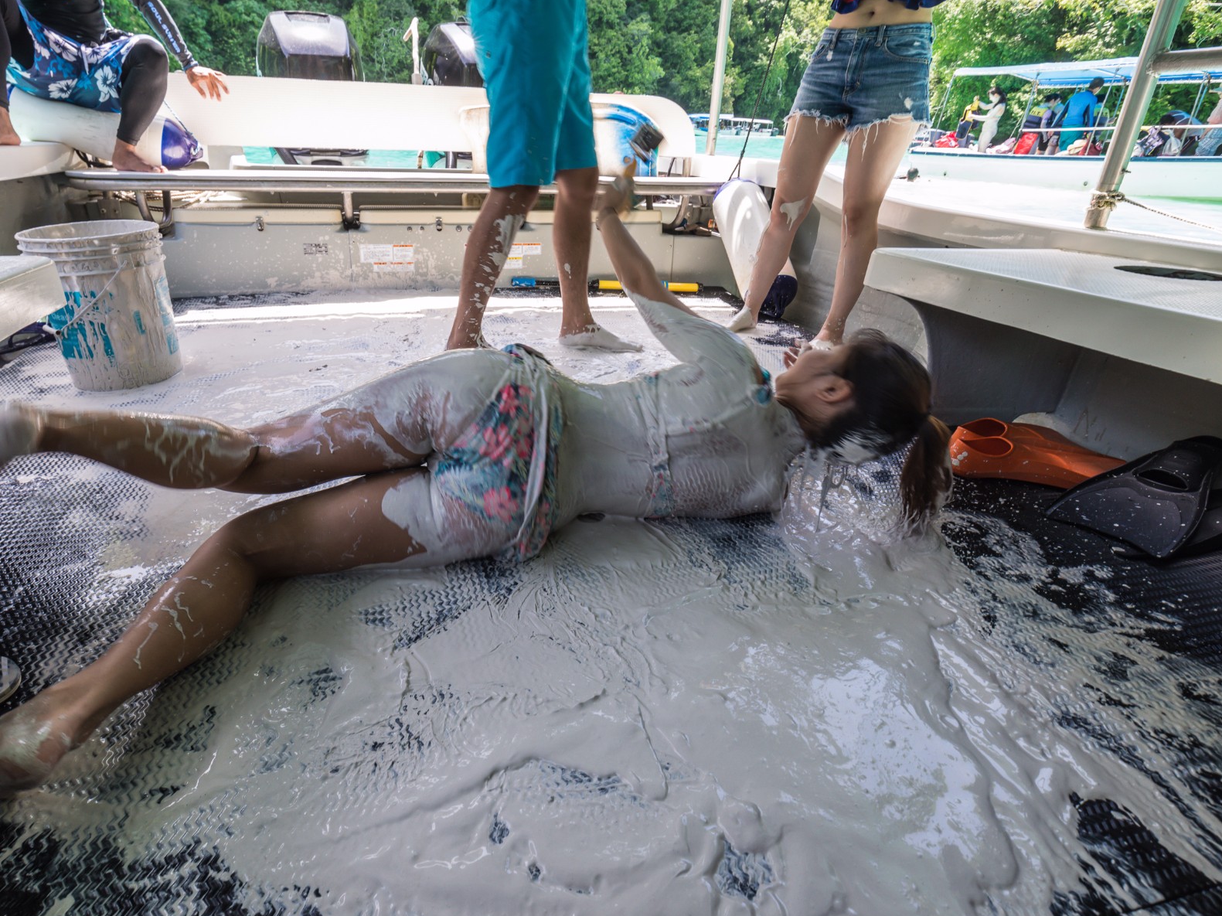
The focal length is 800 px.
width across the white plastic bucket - 27 cm.
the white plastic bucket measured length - 37 cm.
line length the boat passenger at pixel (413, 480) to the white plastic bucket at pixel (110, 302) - 106 cm.
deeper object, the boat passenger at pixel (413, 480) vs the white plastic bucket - The white plastic bucket.
